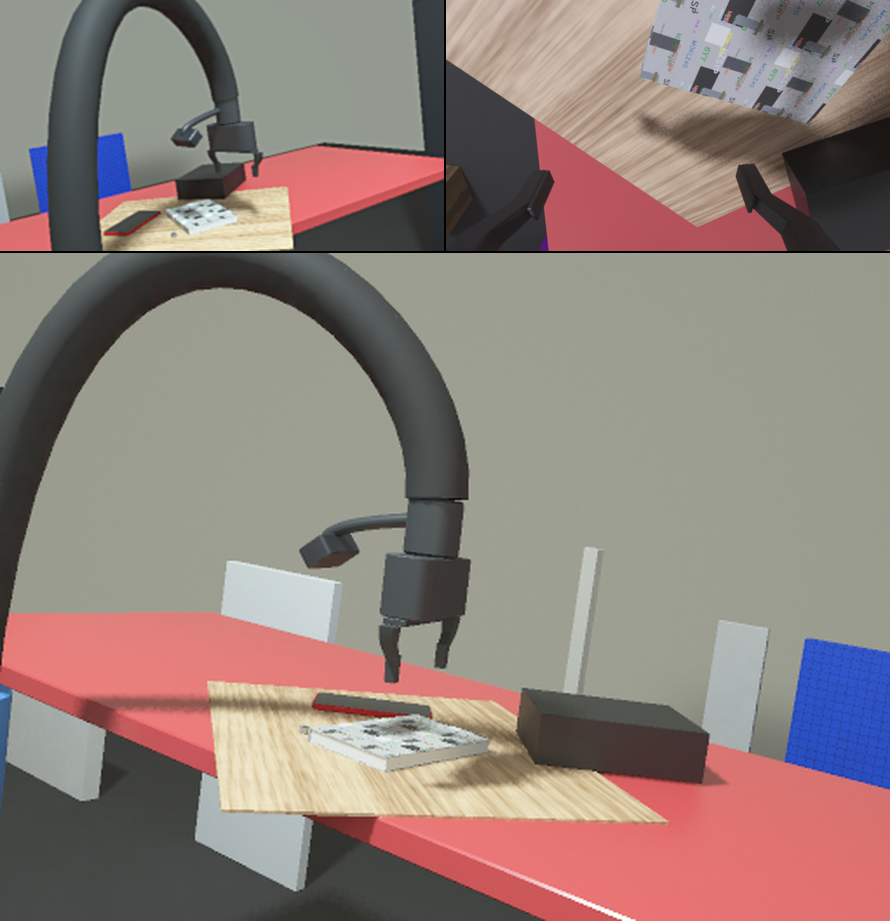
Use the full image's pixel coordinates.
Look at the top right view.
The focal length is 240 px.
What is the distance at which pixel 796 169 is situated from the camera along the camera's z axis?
0.260m

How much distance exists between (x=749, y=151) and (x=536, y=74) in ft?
0.766

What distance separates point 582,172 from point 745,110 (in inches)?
7.97

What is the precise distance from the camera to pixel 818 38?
18.5 centimetres

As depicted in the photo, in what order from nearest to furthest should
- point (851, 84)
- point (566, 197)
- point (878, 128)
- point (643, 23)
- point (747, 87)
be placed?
point (643, 23)
point (747, 87)
point (851, 84)
point (878, 128)
point (566, 197)

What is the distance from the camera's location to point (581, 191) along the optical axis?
1.038ft

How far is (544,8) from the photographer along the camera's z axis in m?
0.178

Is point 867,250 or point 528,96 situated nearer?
point 528,96

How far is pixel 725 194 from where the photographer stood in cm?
32.9

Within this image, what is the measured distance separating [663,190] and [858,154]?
21.9cm

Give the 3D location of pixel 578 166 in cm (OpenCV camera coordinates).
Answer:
(-10.6, 5.0, 28.7)

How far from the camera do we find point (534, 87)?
8.52 inches

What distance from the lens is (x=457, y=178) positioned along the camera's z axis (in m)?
1.556

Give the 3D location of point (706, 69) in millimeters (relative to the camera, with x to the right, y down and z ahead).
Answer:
(31, -46, 197)

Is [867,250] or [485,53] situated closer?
[485,53]

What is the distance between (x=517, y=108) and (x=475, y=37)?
130.9cm

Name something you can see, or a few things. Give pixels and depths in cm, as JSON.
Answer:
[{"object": "box", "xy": [846, 185], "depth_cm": 23.2}, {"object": "book", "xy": [763, 49], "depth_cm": 18.8}]

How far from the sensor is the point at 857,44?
18.9 centimetres
